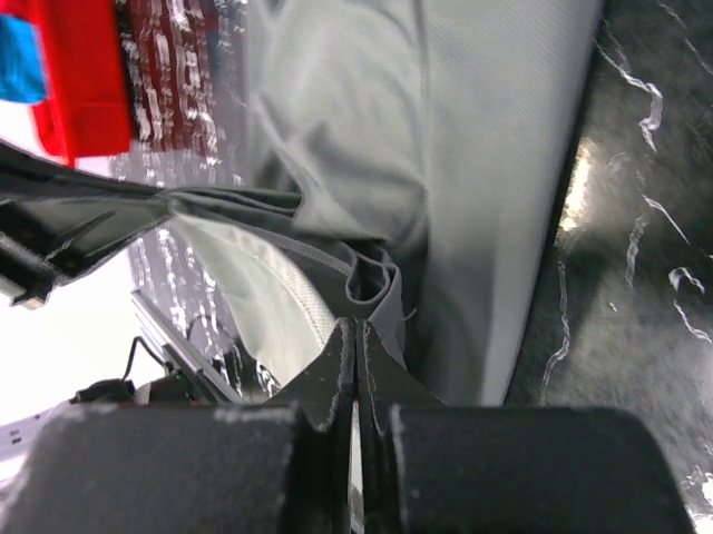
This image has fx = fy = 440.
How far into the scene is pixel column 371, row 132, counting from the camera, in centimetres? Depth: 21.5cm.
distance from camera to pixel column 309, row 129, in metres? Its depth is about 0.231m.
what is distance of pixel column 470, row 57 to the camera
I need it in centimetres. Roughly 16.2cm.
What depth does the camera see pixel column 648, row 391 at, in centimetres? That's 15.4cm.
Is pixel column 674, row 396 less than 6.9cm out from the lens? No.
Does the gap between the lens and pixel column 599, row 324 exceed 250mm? No.
